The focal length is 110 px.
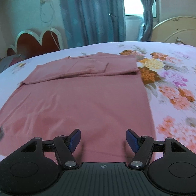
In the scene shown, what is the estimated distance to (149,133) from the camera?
0.615 ft

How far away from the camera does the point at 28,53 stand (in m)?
1.67

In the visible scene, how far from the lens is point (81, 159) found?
16.8cm

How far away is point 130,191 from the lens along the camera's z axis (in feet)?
0.11

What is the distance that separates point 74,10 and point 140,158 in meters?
1.68

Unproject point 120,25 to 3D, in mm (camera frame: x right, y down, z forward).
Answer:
(279, -935, 1200)

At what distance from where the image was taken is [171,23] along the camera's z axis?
1048mm

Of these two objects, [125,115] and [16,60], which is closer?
[125,115]

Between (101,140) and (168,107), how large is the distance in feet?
0.58

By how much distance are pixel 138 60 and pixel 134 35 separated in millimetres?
1188

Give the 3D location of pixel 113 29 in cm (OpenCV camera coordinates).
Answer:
(19.2, -90.4, 127.6)

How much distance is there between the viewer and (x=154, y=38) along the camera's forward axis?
49.85 inches

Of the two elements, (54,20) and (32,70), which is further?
(54,20)

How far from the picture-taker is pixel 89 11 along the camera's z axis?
46.12 inches

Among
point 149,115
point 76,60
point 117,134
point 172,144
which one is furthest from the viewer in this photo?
point 76,60

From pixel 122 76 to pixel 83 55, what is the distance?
12.44 inches

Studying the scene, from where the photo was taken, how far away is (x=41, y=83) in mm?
404
